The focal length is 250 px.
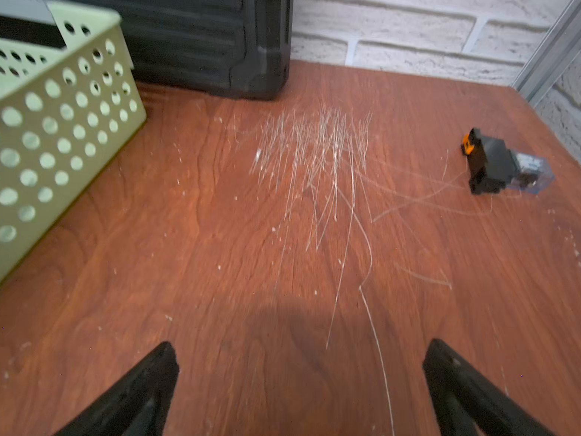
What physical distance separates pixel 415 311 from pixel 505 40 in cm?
43.6

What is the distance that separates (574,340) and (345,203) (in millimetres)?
171

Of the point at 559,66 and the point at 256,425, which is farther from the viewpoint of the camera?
the point at 559,66

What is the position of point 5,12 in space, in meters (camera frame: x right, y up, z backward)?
(-0.234, 0.159, -0.214)

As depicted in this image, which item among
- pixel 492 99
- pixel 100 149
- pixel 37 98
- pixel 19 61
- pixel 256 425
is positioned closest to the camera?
pixel 256 425

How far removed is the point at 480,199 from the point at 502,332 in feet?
0.36

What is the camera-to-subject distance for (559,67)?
0.35m

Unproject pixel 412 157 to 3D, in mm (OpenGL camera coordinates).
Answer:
(123, 58, -246)

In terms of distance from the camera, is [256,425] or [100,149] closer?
[256,425]

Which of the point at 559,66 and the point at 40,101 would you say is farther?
the point at 559,66

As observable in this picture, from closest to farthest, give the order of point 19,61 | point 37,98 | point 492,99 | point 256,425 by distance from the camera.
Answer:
1. point 256,425
2. point 37,98
3. point 19,61
4. point 492,99

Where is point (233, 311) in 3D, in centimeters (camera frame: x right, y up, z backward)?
(-3.5, -5.3, -15.8)

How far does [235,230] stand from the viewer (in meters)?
0.19

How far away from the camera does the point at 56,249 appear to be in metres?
0.18

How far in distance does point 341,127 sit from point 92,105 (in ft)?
0.71

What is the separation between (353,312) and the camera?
160 mm

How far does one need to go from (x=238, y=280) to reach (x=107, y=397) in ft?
0.33

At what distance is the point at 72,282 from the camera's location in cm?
16.7

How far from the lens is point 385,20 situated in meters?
0.36

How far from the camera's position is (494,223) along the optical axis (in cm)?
20.5

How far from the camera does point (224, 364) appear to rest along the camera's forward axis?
142 mm

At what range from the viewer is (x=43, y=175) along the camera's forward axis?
17.2 centimetres

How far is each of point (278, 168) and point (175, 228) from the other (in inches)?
3.76
